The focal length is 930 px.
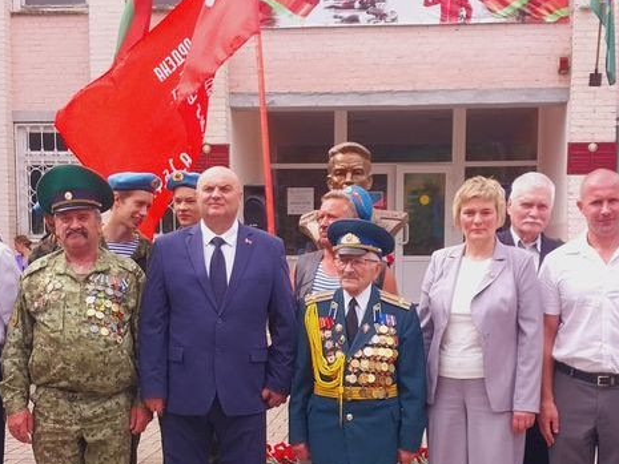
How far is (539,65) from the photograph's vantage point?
11.5 metres

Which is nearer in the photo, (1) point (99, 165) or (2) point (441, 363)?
(2) point (441, 363)

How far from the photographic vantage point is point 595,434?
166 inches

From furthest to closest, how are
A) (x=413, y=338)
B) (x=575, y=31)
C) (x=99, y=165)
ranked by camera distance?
(x=575, y=31), (x=99, y=165), (x=413, y=338)

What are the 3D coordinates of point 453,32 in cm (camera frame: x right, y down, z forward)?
(176, -245, 1156)

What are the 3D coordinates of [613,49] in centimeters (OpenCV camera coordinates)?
(339, -203, 1054)

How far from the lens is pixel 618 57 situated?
1177 centimetres

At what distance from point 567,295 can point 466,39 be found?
7804mm

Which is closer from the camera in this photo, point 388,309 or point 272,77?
point 388,309

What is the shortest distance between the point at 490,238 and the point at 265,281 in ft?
3.51

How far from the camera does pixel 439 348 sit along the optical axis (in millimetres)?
4248

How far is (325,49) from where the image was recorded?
11.7m

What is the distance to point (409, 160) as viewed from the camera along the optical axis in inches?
516

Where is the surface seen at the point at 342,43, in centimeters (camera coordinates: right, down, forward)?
(41, -234, 1165)

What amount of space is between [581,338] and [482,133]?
9.10m

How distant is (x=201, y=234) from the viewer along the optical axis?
4.46m

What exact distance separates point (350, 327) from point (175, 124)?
244 centimetres

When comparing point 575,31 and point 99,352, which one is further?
point 575,31

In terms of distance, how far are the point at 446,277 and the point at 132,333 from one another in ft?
5.01

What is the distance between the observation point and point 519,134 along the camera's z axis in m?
12.9

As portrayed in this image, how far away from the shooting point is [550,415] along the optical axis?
4227 millimetres

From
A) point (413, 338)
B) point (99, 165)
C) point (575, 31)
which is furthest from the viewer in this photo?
point (575, 31)

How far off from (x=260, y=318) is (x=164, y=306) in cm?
46
